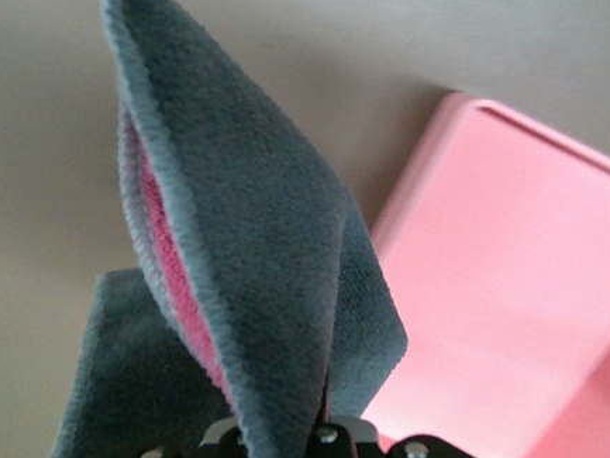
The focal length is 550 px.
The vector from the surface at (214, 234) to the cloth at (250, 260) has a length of 1.0 centimeters.
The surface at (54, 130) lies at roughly 42.5 centimeters from the camera.
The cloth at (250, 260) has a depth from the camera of 12.0 centimeters.
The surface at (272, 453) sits 11.2 centimeters from the camera.
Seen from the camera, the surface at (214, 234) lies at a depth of 11.4 centimeters.
